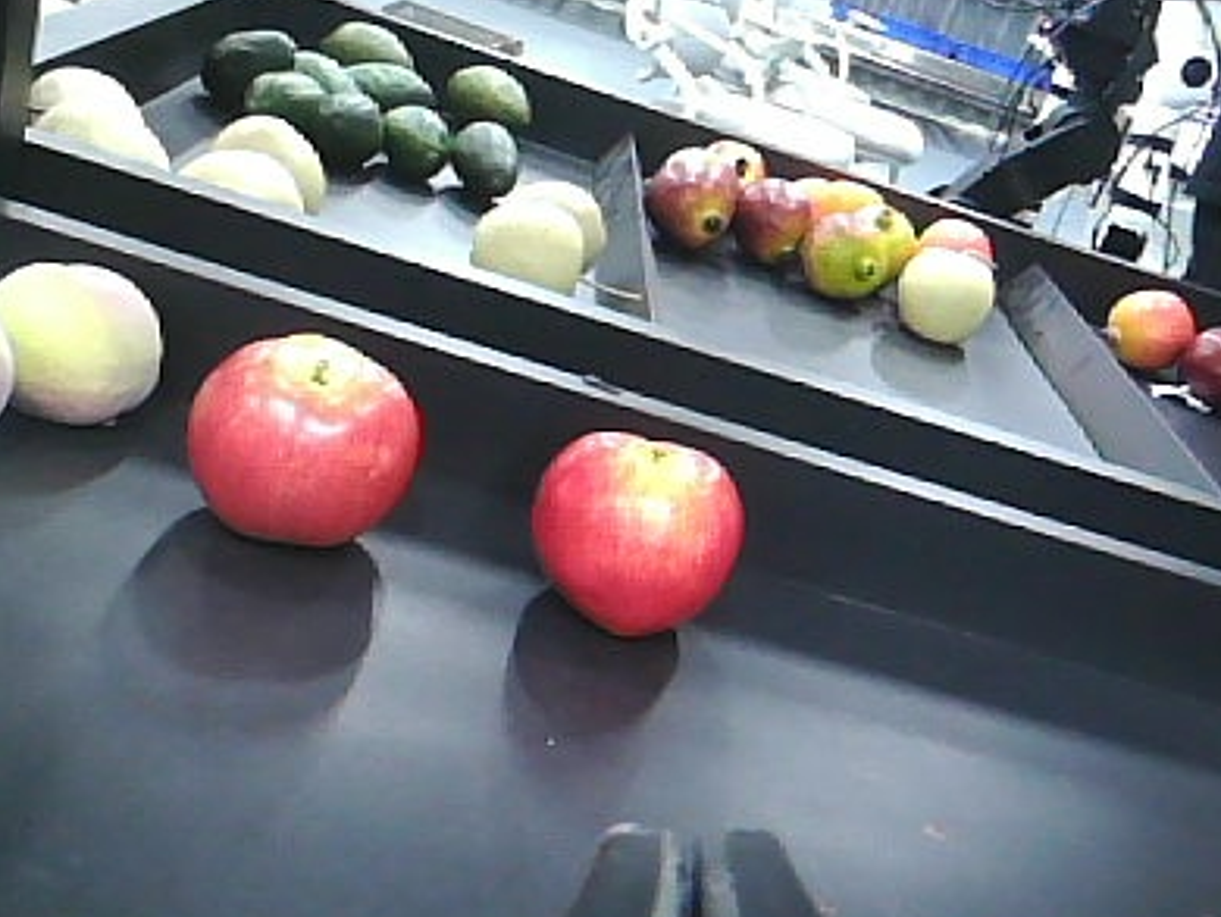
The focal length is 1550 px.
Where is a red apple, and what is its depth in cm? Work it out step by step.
Pixel: (302, 427)
Edge pixels: (188, 420), (417, 458)
Apparent size = √((417 − 188)² + (458 − 420)²) = 232 px
Actual size ≈ 9.8 cm
Distance = focal length × actual size ÷ apparent size = 1550 × 9.8 ÷ 232 = 65.5 cm
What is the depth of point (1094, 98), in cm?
243.0
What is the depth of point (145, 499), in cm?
70.5
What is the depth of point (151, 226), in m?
0.873
